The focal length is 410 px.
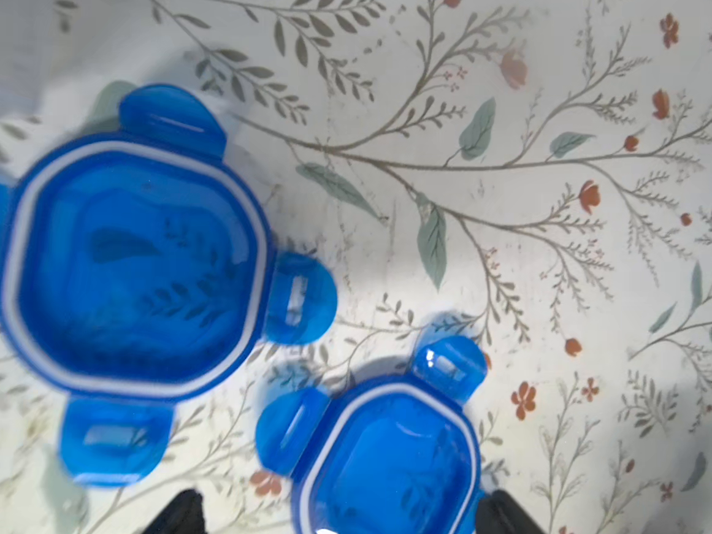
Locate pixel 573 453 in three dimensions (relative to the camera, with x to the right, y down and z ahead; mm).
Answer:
(119, 96, 227)

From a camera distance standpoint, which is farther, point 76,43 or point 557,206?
point 557,206

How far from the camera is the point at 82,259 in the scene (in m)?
0.135

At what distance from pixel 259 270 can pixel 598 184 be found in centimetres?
19.2

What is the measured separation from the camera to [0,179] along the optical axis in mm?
129

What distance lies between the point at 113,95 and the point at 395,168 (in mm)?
110

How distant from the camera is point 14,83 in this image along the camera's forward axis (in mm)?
130

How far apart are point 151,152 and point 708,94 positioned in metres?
0.327

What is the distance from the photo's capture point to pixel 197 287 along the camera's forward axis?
5.88 inches

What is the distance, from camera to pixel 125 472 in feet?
0.455

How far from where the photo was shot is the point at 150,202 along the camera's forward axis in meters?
0.142

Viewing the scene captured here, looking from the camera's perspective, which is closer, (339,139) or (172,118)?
(172,118)

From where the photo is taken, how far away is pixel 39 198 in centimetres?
12.8

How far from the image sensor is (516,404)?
0.211 m

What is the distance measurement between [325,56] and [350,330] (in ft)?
0.347

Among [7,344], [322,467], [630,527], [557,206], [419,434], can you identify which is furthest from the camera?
[630,527]

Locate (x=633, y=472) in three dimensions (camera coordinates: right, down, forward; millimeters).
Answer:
(166, 115, 246)

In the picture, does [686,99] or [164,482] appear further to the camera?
[686,99]

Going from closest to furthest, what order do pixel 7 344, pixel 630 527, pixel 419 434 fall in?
pixel 7 344 < pixel 419 434 < pixel 630 527

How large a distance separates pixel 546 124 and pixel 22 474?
10.23 inches

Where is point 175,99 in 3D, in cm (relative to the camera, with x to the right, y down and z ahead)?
(-6.3, -5.5, 14.5)

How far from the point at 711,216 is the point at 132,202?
33.3 cm

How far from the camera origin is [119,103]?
141mm
